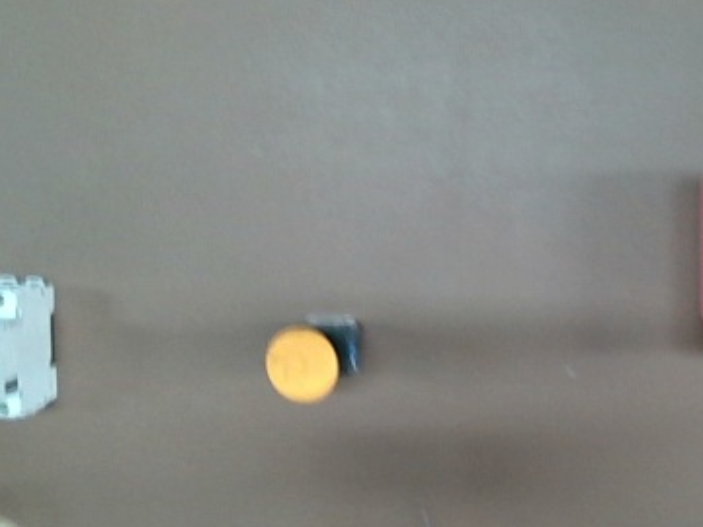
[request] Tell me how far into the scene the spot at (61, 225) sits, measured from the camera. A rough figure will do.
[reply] 499 millimetres
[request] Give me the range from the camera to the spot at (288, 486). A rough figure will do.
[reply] 494 millimetres
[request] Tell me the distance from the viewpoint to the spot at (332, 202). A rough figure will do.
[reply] 476 millimetres
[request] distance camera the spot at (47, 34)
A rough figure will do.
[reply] 490 millimetres
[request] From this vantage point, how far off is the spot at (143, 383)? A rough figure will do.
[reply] 501 millimetres
